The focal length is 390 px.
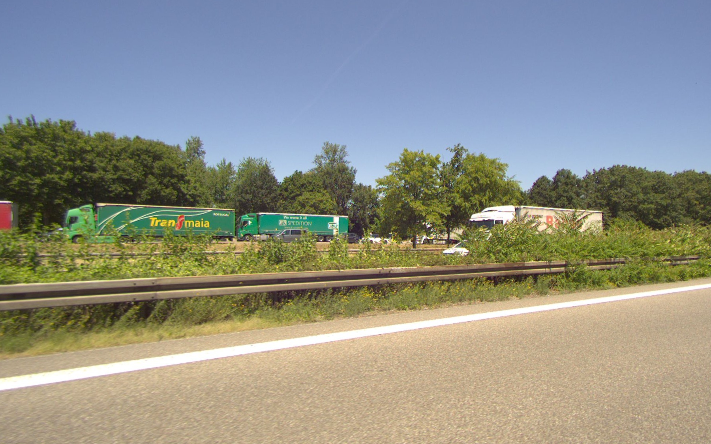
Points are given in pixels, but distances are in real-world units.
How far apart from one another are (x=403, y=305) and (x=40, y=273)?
5.71 m

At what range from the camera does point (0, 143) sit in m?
43.6

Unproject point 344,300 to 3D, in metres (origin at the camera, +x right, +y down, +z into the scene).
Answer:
(-0.18, 1.27, 6.56)

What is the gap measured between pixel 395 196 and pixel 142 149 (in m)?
34.5

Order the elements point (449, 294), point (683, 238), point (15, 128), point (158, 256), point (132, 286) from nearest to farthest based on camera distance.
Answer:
point (132, 286), point (158, 256), point (449, 294), point (683, 238), point (15, 128)

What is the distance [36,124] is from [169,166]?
47.9 ft

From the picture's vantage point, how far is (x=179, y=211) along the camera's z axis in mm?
43734

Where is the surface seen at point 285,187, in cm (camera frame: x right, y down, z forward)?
(-1439, -678, 7968)

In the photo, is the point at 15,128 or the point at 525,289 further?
the point at 15,128

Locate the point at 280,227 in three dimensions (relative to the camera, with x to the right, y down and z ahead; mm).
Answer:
(-10948, 781, 56535)

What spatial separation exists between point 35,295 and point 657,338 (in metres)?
8.21

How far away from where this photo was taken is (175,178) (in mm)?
54040

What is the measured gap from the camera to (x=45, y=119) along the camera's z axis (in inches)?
1861

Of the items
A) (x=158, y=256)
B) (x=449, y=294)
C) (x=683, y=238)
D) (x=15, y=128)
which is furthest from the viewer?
(x=15, y=128)

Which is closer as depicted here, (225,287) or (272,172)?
(225,287)

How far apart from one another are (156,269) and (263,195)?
230 ft

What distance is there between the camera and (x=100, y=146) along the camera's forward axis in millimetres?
49857

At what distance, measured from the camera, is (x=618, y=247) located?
11.9 metres

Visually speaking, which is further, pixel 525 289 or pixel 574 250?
pixel 574 250

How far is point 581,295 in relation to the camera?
28.2 ft

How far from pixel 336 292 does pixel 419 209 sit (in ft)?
102

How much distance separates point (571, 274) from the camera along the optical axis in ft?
33.5

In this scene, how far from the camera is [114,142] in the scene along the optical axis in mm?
50977
